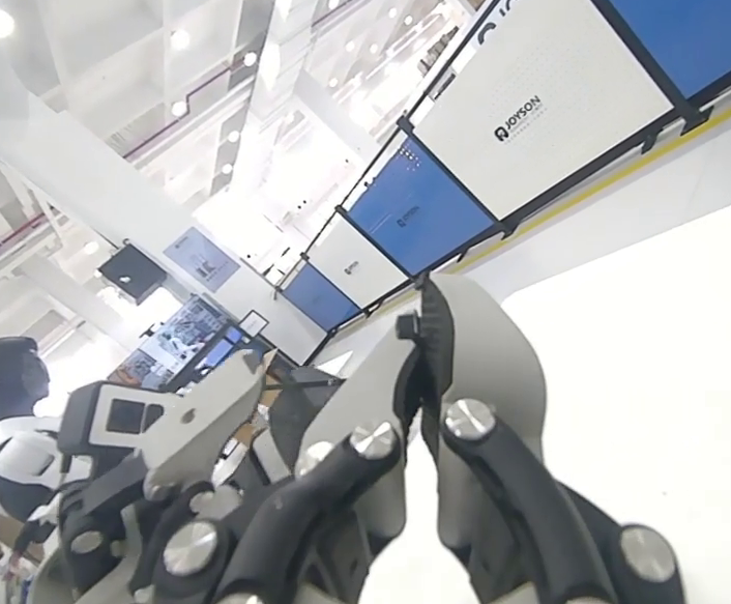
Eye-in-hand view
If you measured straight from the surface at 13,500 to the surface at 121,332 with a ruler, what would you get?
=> My estimate is 5.680 m.
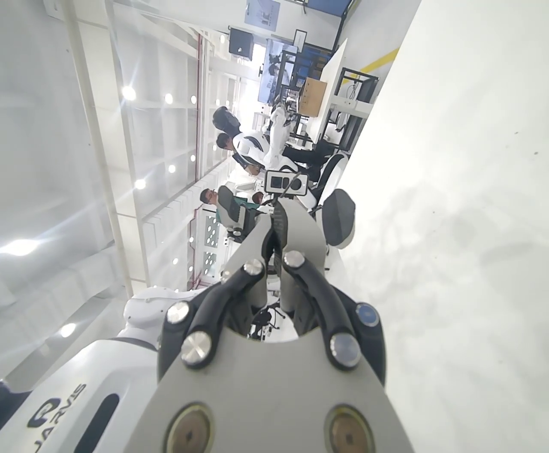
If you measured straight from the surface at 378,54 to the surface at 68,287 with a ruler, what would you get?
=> My estimate is 5.388 m.
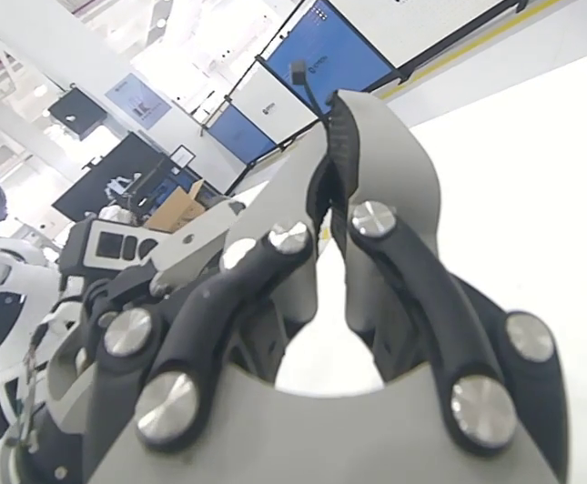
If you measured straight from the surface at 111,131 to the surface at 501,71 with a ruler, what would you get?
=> My estimate is 4.685 m.
